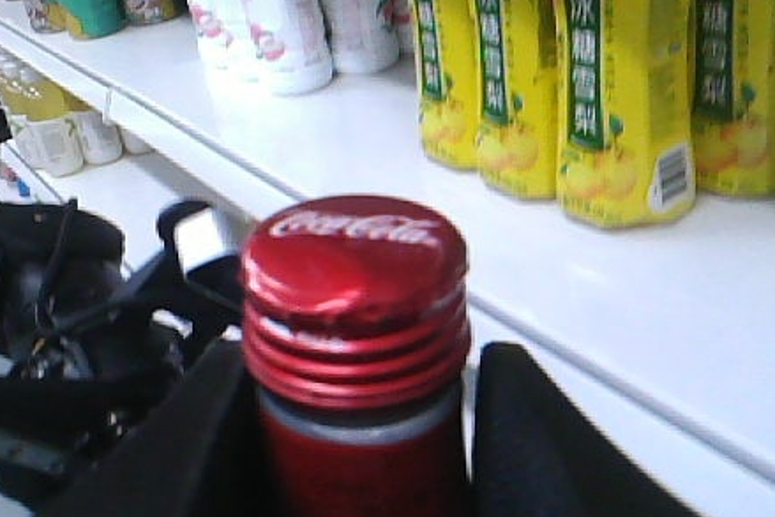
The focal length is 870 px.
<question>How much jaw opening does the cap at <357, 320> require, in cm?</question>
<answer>2.4cm.</answer>
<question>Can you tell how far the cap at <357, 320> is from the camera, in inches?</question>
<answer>3.6in.</answer>
